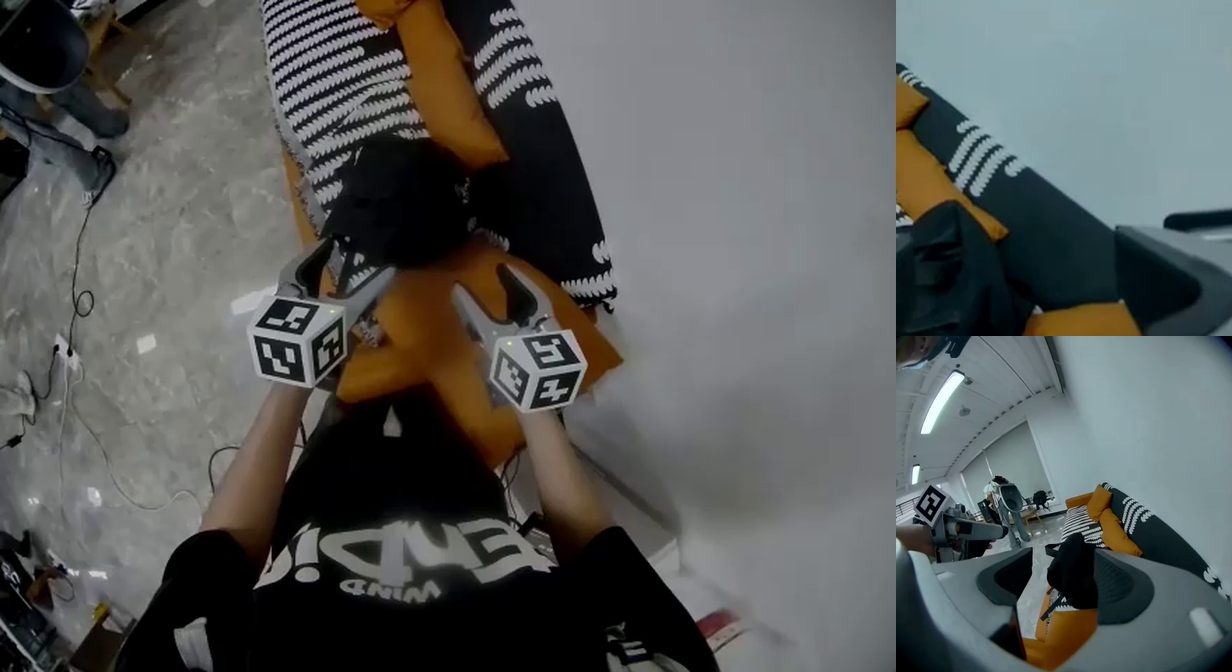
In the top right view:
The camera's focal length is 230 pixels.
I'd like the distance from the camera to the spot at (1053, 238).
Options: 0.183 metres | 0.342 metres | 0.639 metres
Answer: 0.639 metres
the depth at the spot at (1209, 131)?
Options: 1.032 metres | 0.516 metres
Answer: 0.516 metres
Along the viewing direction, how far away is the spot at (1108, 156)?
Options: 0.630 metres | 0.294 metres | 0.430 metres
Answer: 0.630 metres
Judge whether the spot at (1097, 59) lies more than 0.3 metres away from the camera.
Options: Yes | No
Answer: Yes
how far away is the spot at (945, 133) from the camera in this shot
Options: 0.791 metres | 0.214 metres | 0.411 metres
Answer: 0.791 metres
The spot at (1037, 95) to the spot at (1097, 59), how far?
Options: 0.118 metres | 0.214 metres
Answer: 0.214 metres
